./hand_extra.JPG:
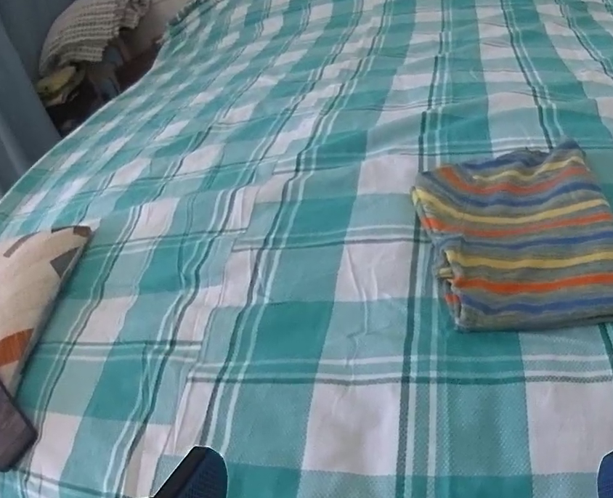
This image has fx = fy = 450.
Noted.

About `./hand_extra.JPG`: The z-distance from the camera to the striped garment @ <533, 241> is 16.1 inches.
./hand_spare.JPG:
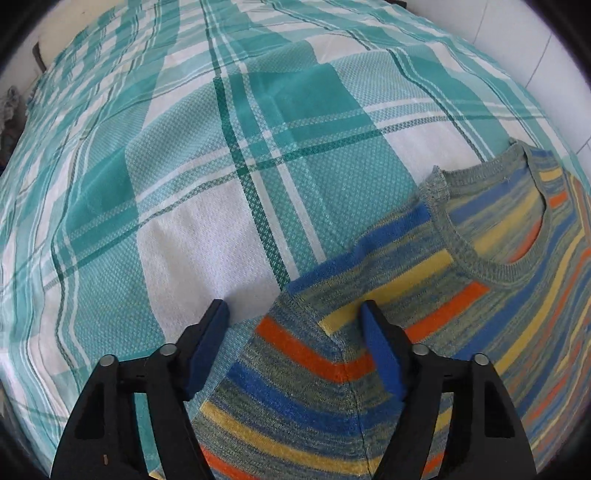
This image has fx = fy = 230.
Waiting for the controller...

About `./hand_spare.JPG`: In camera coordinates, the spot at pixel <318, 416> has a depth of 3.3 inches.
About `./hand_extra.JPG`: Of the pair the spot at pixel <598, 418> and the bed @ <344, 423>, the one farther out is the bed @ <344, 423>.
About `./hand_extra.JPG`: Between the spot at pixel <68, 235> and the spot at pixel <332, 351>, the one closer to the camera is the spot at pixel <332, 351>.
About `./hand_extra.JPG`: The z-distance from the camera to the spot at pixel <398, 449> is 12.0 inches.
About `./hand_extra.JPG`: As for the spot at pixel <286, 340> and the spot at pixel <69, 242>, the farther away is the spot at pixel <69, 242>.
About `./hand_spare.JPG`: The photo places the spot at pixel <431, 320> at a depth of 3.8 inches.
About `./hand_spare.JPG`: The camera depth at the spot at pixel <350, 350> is 3.8 inches.
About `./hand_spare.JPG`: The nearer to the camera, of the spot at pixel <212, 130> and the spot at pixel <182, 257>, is the spot at pixel <182, 257>.
